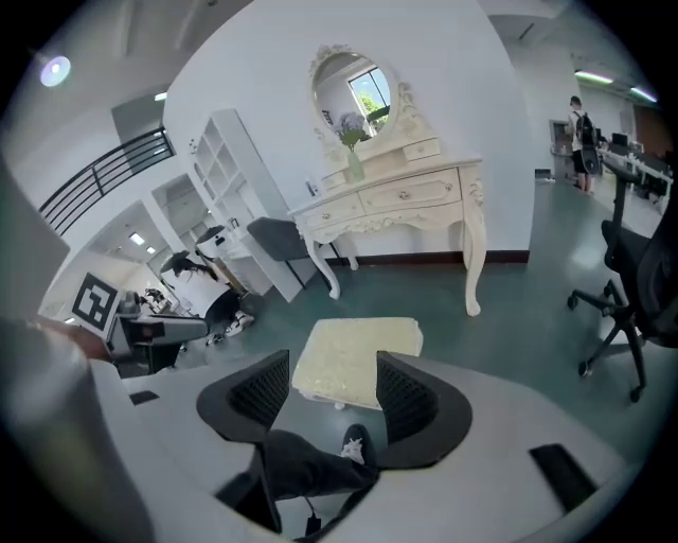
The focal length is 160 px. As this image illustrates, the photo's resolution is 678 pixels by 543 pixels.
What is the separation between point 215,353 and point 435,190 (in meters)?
2.301

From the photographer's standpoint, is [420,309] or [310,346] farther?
[420,309]

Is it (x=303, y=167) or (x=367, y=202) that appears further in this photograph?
(x=303, y=167)

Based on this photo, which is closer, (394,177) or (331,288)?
(394,177)

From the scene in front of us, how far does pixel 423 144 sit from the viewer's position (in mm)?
595

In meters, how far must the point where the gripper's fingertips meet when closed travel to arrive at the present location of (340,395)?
0.367

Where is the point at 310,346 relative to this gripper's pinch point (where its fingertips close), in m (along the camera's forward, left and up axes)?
(0.417, 0.083, -0.191)

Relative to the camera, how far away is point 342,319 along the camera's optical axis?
0.558 meters

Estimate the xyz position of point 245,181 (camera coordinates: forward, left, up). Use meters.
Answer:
(1.550, 1.046, 1.055)

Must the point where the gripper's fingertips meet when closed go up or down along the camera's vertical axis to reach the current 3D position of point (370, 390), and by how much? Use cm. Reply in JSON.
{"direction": "down", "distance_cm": 23.5}

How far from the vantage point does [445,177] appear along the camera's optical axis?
1.467ft

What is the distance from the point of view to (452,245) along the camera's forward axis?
0.988 m

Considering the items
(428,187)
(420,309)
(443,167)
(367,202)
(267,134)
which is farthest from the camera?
(267,134)

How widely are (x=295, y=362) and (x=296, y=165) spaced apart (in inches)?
58.72

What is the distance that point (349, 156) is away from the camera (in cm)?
64.1

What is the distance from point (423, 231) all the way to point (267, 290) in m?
1.872

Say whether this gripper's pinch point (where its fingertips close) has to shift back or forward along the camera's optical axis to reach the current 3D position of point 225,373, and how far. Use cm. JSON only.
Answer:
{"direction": "back", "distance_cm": 5.0}

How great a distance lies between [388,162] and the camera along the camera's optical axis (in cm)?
75.6

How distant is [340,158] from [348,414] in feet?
4.714

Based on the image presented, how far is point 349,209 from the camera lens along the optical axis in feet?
2.455

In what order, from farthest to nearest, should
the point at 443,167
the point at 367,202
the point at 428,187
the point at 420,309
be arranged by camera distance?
the point at 420,309 > the point at 367,202 > the point at 428,187 > the point at 443,167

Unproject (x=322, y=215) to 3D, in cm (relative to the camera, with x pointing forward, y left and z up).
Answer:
(82.9, 7.9, 31.3)

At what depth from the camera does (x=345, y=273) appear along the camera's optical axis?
156.7 cm

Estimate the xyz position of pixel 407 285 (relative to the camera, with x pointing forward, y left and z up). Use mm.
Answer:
(1112, -504, -80)

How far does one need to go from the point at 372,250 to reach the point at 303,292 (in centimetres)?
79.7

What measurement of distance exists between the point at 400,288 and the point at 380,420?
819 mm

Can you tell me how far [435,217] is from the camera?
1.806 feet
